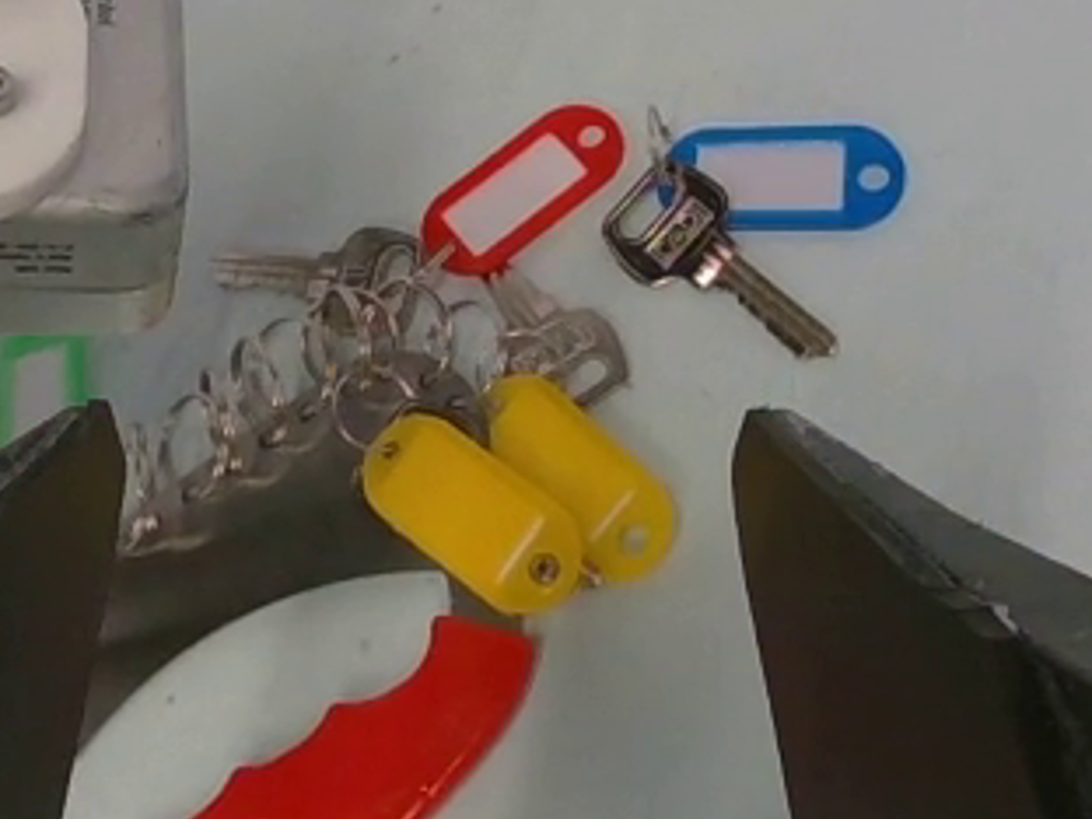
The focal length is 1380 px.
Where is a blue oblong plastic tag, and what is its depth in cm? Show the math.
Pixel: (796, 176)
Edges: (720, 180), (905, 175)
Apparent size = √((905 − 720)² + (180 − 175)²) = 185 px
Physical size ≈ 3.6 cm
Depth = focal length × physical size ÷ apparent size = 1380 × 3.6 ÷ 185 = 26.9 cm
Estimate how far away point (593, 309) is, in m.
0.277
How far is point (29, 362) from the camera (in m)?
0.317
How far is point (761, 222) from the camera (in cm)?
27.2
